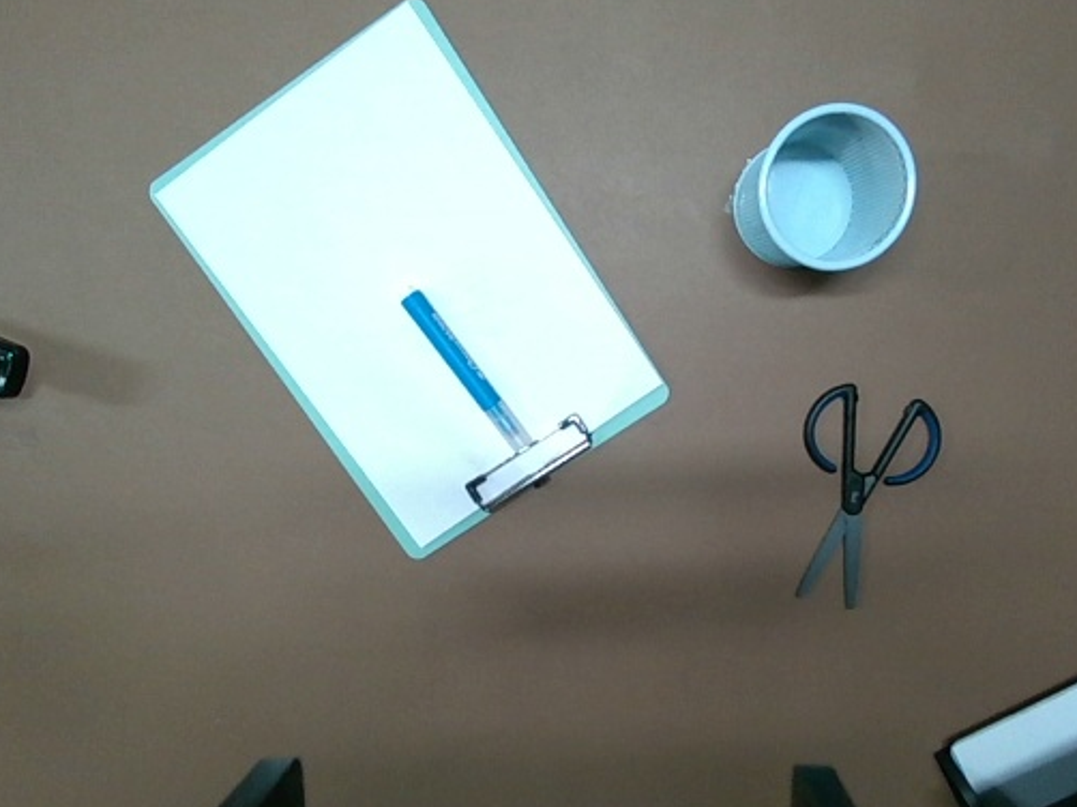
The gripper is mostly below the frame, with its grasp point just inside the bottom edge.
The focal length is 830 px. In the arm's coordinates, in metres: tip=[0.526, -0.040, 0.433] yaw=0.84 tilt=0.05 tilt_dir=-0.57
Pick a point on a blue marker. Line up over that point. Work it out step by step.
Blue marker: pixel (421, 310)
Spot straight below the gripper: (583, 465)
Gap right in the image ≈ -0.106 m
Gap up in the image ≈ 0.109 m
Image right, in the arm's axes = (cos(yaw), sin(yaw)) = (cos(0.84), sin(0.84)) = (0.667, 0.745)
Image up, in the arm's axes = (-sin(yaw), cos(yaw)) = (-0.745, 0.667)
Move = gap right · image right + gap up · image up = -0.106 · (0.667, 0.745) + 0.109 · (-0.745, 0.667) = (-0.152, -0.006) m
Target = tip + move = (0.526, -0.040) + (-0.152, -0.006) = (0.374, -0.046) m
Length of the move = √((-0.152)² + (-0.006)²) = 0.152 m
Lined up before the move (within 0.02 m)? 0.152 ≥ 0.02, so no
